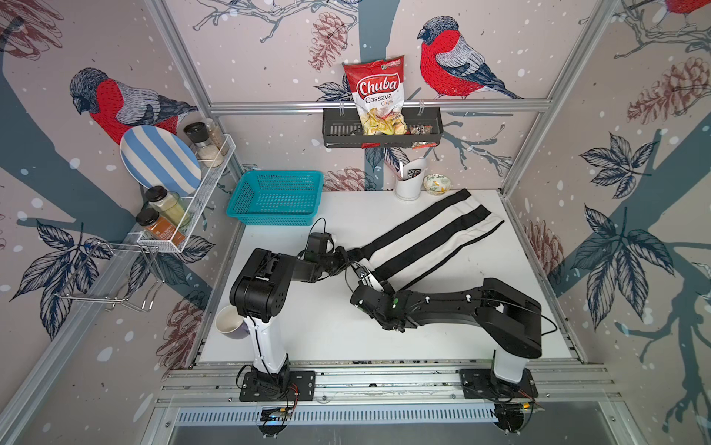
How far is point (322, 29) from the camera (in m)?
0.804
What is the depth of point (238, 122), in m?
1.022
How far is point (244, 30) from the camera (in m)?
0.793
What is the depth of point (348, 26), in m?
0.799
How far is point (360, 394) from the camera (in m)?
0.739
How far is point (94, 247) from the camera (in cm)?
58.1
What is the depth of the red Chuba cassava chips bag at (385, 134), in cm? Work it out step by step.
Edge pixels: (363, 135), (407, 132)
Actual size ≈ 14.8 cm
Apparent size = √((407 - 363)² + (135 - 132)²) = 44 px
Focal length ≈ 270 px
Depth = focal length × actual size / apparent size = 270 × 14.8 / 44 = 90.8 cm
